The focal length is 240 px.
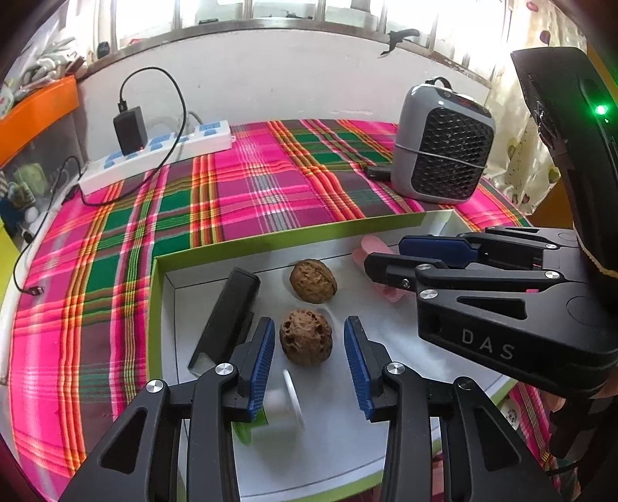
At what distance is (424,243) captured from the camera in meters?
0.14

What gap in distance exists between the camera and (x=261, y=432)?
10.1 centimetres

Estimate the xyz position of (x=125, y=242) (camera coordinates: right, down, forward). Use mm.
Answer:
(-173, -19, 176)

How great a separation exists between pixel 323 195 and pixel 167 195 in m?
0.17

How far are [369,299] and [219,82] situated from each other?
17.99 inches

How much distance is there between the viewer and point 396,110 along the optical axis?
0.46 metres

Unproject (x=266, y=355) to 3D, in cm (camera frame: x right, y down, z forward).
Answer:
(-1.8, 4.0, 9.6)

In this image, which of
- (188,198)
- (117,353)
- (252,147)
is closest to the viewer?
(117,353)

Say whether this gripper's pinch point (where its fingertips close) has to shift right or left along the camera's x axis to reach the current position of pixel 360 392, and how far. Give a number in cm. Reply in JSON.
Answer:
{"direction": "right", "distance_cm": 2.0}

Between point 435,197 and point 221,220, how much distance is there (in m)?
0.22

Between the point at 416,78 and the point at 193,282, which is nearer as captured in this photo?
the point at 193,282

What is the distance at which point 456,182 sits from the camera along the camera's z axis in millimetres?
214

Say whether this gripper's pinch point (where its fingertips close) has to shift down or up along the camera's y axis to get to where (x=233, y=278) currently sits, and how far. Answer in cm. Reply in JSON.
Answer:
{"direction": "up", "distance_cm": 2.6}

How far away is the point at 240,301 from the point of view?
0.402 feet

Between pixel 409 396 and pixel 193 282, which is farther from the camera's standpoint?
pixel 193 282

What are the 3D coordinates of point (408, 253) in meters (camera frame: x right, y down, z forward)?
(0.070, -0.006, 0.157)

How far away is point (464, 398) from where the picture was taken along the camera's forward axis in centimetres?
5.6

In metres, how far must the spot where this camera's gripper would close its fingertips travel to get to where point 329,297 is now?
0.02

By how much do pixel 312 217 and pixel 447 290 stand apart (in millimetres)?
148

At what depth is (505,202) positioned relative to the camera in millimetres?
293

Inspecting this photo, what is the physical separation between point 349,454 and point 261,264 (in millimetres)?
132

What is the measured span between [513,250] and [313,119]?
0.43 meters

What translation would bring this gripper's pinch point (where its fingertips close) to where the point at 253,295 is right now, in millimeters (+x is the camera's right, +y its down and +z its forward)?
(-31, -16, 0)

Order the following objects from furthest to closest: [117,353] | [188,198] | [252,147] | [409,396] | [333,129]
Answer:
1. [333,129]
2. [252,147]
3. [188,198]
4. [117,353]
5. [409,396]

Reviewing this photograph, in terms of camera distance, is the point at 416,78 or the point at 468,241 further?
the point at 416,78

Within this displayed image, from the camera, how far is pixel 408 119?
183 mm

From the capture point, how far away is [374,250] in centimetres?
15.5
